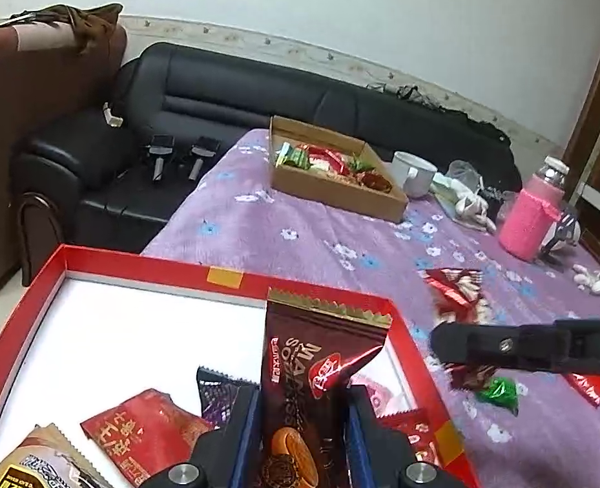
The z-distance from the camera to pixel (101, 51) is 1.334 metres.
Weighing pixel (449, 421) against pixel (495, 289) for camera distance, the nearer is pixel (449, 421).
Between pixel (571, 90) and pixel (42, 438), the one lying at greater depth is pixel (571, 90).
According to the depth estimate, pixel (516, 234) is 0.622 metres from the camera.
